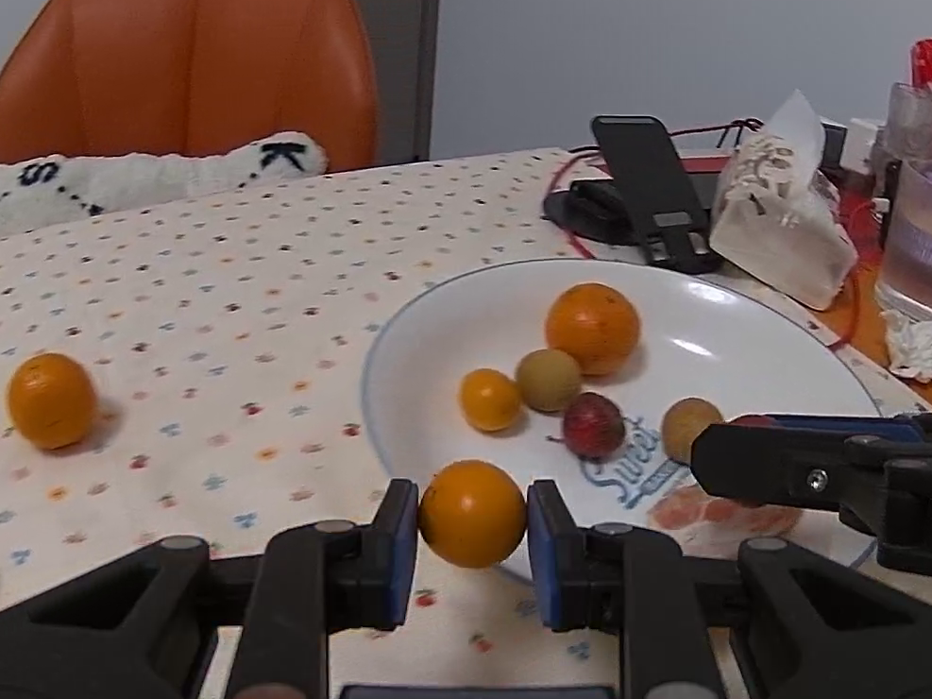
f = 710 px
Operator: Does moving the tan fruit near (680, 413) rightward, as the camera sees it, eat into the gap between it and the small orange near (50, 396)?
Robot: no
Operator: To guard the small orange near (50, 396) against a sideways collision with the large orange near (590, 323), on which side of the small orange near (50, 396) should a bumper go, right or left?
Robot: right
